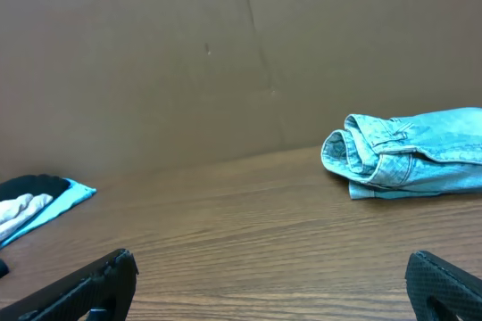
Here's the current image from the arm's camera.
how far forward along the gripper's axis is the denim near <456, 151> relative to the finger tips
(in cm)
27.2 cm forward.
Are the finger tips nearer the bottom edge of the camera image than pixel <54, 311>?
No.
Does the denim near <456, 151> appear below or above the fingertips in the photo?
The denim near <456, 151> appears above the fingertips in the photo.
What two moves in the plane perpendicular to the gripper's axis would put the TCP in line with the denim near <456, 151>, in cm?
It's 23.9 cm to the right and 7.3 cm down in the gripper's frame.
